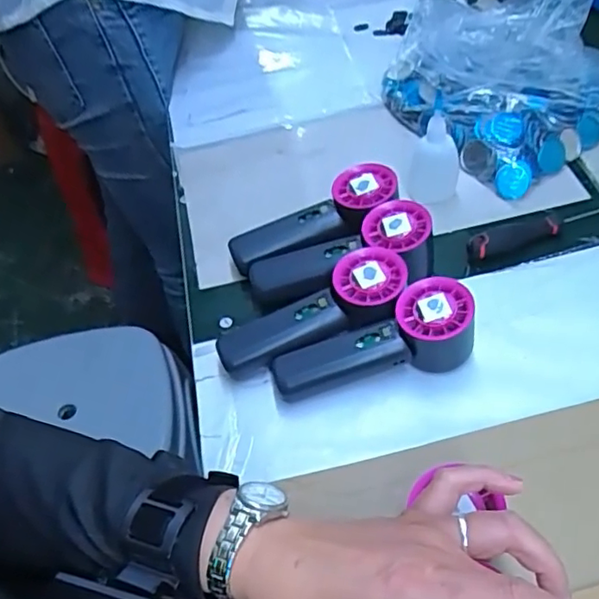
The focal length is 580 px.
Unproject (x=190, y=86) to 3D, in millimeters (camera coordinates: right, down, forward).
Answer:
(-126, -247, 762)

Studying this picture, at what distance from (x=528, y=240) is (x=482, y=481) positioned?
28.8 cm

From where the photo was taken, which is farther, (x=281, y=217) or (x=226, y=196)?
(x=226, y=196)

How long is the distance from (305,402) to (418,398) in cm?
8.7

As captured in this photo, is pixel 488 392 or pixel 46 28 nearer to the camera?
pixel 488 392

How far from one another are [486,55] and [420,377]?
0.355 meters

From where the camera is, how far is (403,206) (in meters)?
0.496

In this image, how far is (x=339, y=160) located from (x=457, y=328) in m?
0.282

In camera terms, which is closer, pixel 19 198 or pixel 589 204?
pixel 589 204

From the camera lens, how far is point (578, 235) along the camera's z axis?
51.8 centimetres

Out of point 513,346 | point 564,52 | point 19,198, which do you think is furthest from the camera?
point 19,198

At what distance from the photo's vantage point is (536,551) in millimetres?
257

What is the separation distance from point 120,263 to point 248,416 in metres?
0.778

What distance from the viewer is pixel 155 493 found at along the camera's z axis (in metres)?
0.307

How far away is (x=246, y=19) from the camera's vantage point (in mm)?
867

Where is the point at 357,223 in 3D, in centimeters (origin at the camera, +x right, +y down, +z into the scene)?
(5.1, -6.1, 50.5)

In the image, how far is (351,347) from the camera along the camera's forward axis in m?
0.435

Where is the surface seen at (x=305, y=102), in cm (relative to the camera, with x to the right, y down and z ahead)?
(1.1, -22.1, 71.4)

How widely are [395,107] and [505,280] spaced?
26.0cm

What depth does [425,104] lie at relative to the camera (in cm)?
63.8

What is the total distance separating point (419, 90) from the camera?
2.114 ft

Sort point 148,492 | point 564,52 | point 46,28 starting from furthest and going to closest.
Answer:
point 46,28 → point 564,52 → point 148,492

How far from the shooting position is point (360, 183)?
0.519m
